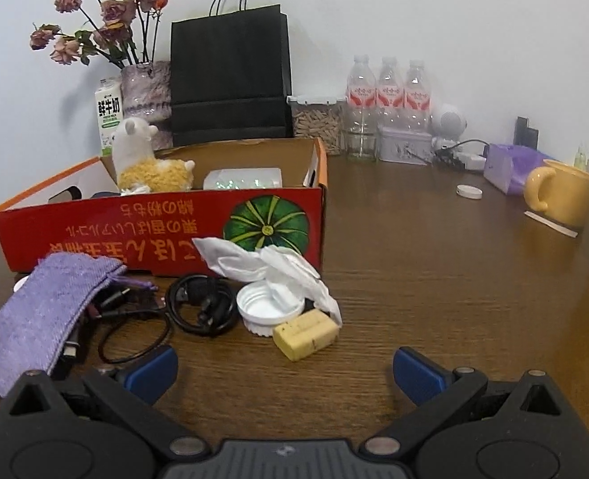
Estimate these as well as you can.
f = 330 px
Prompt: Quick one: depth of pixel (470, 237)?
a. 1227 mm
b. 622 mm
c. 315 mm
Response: c

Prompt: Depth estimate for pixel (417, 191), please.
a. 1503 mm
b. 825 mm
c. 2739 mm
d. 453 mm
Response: d

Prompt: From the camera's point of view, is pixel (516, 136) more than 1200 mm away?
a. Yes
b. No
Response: b

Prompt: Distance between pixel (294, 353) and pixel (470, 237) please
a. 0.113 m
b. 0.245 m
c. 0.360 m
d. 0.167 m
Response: b

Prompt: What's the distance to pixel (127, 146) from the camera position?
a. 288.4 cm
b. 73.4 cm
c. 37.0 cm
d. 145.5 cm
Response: c

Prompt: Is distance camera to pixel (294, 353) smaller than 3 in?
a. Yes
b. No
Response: b

